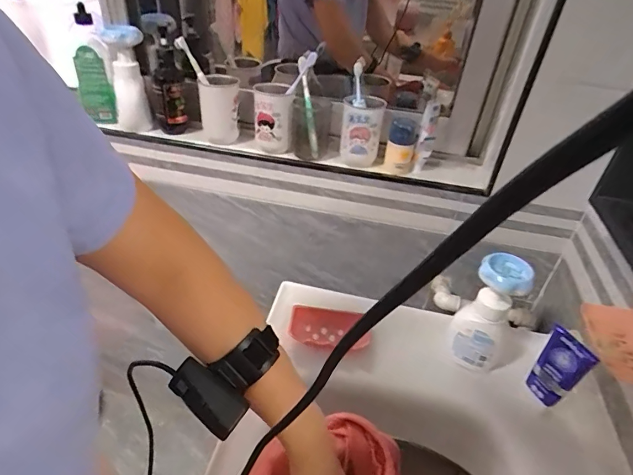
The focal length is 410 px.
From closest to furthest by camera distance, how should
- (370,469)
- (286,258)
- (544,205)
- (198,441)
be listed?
(370,469) → (544,205) → (286,258) → (198,441)

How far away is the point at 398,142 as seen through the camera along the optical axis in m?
0.759

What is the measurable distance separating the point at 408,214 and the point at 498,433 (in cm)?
40.8

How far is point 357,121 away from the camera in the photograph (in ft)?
2.439

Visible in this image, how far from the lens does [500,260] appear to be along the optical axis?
0.586m

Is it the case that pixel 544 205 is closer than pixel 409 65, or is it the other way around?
pixel 544 205

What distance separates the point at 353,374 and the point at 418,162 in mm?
422

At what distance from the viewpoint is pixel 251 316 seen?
38.9cm

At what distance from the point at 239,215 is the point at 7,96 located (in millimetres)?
690

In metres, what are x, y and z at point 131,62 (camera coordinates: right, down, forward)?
(-0.357, -0.337, 0.794)

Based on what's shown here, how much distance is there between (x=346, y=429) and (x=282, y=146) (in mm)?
531

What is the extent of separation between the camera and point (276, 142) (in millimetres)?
798

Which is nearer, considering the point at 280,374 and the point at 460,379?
the point at 280,374

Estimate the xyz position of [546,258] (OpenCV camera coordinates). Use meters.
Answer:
(0.468, 0.042, 0.836)

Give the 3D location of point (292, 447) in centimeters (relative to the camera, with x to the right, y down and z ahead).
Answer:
(-2.2, 19.3, 37.8)

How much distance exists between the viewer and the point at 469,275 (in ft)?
2.951

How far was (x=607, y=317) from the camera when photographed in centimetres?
54.1

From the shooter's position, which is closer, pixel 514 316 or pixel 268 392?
pixel 268 392

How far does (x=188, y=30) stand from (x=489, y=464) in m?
0.940

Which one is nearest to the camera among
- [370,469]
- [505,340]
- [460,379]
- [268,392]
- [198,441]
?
[268,392]

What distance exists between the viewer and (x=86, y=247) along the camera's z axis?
0.926ft

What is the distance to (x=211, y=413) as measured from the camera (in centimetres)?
34.3

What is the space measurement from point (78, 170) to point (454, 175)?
70.4 cm
